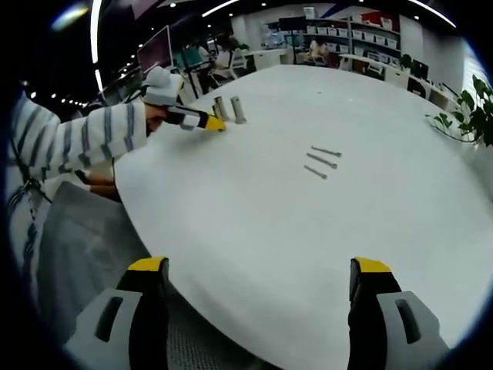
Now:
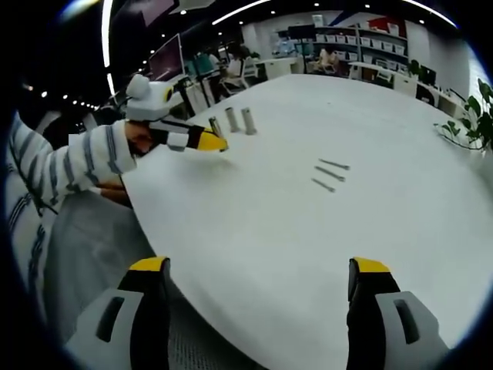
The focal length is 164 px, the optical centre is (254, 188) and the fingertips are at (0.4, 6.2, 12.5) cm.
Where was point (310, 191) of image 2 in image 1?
[303, 179]
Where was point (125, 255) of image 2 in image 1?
[117, 252]
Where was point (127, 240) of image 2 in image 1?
[117, 236]
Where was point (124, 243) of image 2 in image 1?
[115, 239]
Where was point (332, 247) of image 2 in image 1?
[327, 238]
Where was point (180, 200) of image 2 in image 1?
[171, 190]
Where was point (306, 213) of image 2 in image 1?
[299, 201]
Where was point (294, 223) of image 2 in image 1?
[288, 211]
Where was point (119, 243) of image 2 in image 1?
[111, 240]
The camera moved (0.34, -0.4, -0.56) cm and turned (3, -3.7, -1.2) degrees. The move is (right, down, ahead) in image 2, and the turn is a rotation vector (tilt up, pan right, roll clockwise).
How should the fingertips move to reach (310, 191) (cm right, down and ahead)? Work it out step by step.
Same point in image 1: (303, 179)
Lens distortion: small
Corrected for the turn = (303, 179) rotated by (-3, 3.7, 1.2) degrees = (315, 189)
Disparity in x = 315 - 310 = 5 px, too small to triangulate
Depth ≈ 22.0 cm
Right of the camera ≈ 7.8 cm
Down from the camera ≈ 0.5 cm
From the fingertips = (right, down, depth) - fingertips = (7.8, 0.5, 22.0) - (0.4, 6.2, 12.5) = (7.4, -5.7, 9.5) cm
Would the fingertips close on that exact spot? no
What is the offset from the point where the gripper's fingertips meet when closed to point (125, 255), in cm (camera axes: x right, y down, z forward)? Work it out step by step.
Same point in image 1: (117, 252)
Lens distortion: too large to triangulate
Depth ≈ 17.8 cm
Right of the camera ≈ -19.8 cm
Down from the camera ≈ 10.3 cm
From the fingertips = (right, down, depth) - fingertips = (-19.8, 10.3, 17.8) - (0.4, 6.2, 12.5) = (-20.2, 4.1, 5.3) cm
Would the fingertips close on that exact spot? no
